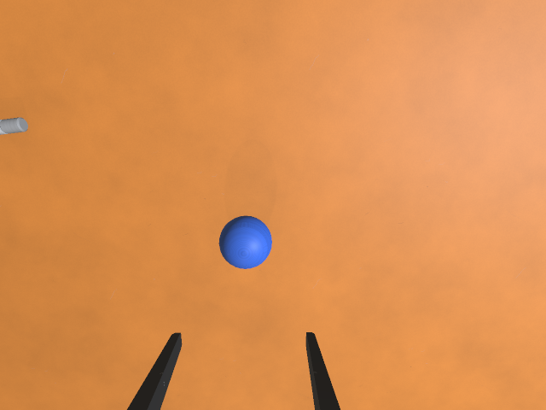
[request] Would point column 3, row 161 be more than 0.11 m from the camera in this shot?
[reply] yes
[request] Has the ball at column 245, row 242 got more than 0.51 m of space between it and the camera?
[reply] no
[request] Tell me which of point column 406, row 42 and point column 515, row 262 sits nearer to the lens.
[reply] point column 406, row 42
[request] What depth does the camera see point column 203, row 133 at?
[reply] 0.244 m
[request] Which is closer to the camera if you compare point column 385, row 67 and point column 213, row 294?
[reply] point column 385, row 67
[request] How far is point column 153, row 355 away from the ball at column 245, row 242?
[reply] 0.163 m
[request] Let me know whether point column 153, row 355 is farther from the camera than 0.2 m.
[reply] yes
